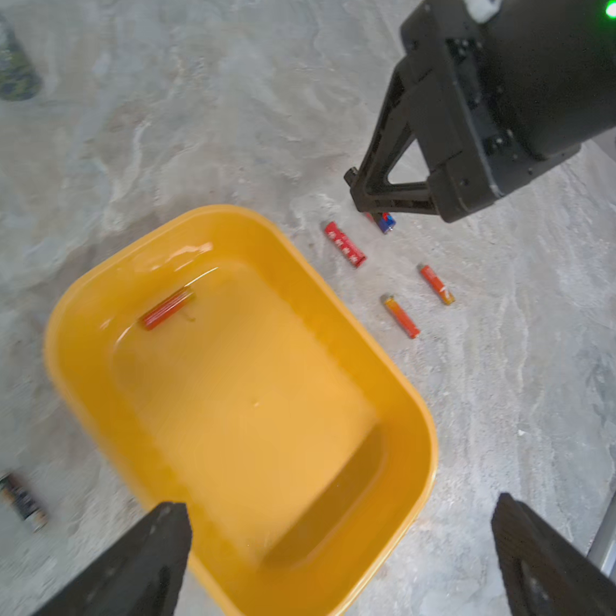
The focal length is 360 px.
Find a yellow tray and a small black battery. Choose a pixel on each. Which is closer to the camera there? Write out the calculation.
Yellow tray: at (252, 412), depth ≈ 27.8 cm
Small black battery: at (15, 496), depth ≈ 22.7 cm
Compare the depths: 22.7 < 27.8
Answer: small black battery
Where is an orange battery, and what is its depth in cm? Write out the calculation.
Position in the image: (392, 305)
Edge pixels: (384, 295), (416, 336)
Size in pixels = sqrt((416 - 384)^2 + (336 - 295)^2) = 52 px
Actual size ≈ 4.5 cm
Depth = focal length * actual size / size in pixels = 360 * 4.5 / 52 = 31.2 cm
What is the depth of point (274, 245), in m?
0.278
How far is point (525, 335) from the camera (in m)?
0.366
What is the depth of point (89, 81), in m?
0.326
